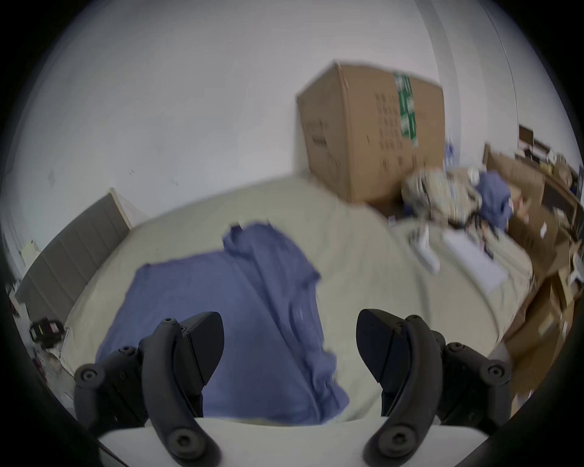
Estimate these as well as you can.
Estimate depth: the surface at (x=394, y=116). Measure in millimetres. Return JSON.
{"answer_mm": 447}
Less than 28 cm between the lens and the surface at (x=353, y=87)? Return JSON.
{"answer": false}
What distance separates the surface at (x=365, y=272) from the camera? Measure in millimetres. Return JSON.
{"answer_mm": 364}
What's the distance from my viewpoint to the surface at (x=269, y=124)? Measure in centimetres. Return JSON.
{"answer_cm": 93.1}
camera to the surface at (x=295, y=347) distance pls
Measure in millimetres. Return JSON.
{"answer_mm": 258}
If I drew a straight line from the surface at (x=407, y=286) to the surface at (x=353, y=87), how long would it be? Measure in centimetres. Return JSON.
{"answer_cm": 57.5}
